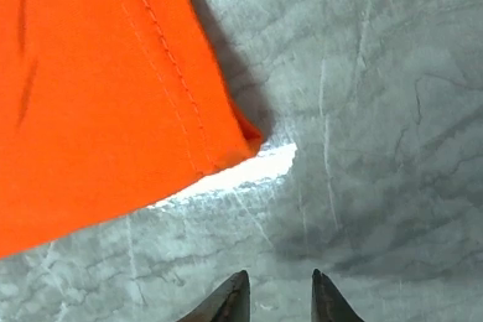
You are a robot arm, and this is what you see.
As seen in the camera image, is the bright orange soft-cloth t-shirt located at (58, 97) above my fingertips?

yes

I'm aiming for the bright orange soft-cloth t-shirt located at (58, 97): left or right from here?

left

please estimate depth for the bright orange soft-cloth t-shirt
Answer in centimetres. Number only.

14.7

